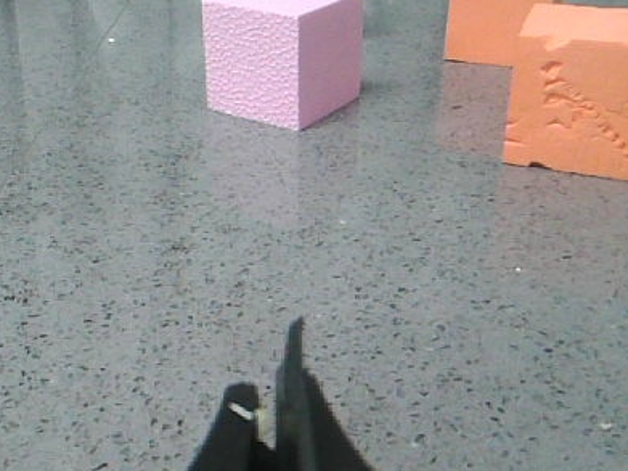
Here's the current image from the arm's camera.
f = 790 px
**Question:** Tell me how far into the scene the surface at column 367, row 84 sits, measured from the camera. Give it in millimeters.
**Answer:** About 463 millimeters.

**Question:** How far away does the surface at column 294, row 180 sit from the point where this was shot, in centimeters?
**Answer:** About 35.2 centimeters.

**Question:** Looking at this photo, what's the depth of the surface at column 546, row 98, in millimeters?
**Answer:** About 349 millimeters.

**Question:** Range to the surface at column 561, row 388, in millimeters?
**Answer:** About 236 millimeters.

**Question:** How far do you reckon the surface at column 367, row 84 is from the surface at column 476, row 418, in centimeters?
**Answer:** About 27.7 centimeters.

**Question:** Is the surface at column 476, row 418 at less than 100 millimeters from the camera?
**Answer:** No.

